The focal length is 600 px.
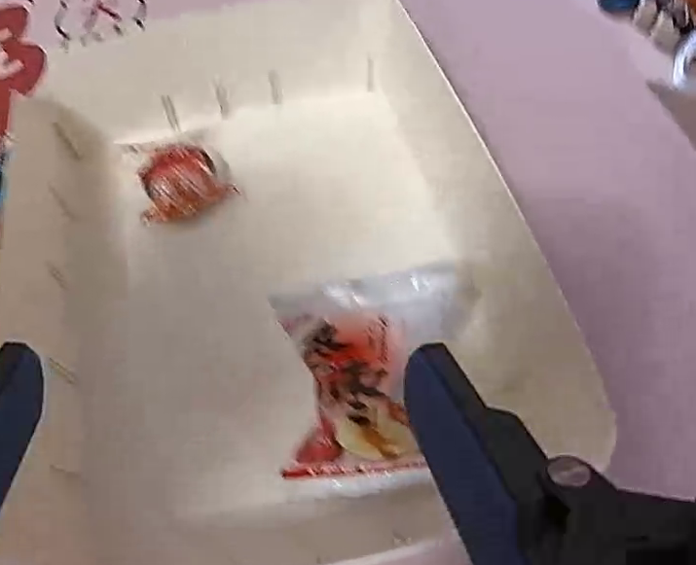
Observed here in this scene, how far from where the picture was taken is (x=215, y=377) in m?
0.315

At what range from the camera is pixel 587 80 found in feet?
1.387

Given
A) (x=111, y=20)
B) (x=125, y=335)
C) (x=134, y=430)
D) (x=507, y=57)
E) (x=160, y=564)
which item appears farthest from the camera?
(x=111, y=20)

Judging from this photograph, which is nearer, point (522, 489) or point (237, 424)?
point (522, 489)

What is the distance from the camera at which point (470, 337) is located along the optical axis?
0.321 meters

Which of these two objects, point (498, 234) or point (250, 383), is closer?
point (498, 234)

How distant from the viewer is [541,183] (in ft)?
1.234

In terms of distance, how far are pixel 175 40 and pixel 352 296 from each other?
0.654ft

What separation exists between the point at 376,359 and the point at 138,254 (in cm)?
17.7

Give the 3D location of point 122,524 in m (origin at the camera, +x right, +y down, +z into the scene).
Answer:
(-0.108, 0.129, 0.273)

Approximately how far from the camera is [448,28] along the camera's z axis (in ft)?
1.483

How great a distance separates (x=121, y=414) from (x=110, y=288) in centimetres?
8.1

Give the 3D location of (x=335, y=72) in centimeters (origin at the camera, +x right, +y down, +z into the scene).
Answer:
(-0.6, -14.6, 39.8)

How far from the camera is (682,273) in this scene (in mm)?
343

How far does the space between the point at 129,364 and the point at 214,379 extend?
5.0cm

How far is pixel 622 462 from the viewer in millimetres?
290

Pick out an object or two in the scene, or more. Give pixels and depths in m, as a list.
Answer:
- red-and-white snack bag (352,379): 0.252 m
- small red wrapped snack (182,182): 0.346 m
- white plastic bin (65,263): 0.320 m

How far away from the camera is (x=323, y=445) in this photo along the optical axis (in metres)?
0.265
